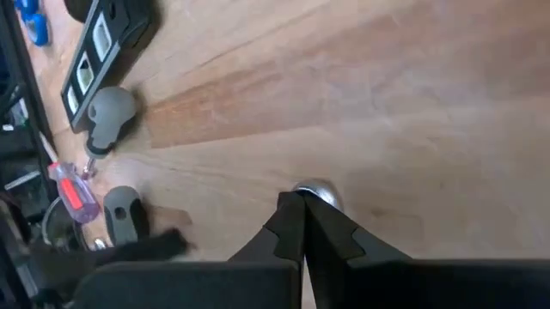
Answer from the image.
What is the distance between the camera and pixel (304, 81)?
0.097 metres
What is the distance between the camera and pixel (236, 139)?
0.125 metres
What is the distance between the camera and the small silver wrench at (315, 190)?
0.102 metres
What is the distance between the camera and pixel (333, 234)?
0.070 metres
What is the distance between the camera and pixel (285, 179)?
0.112 metres
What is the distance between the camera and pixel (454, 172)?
0.073 metres
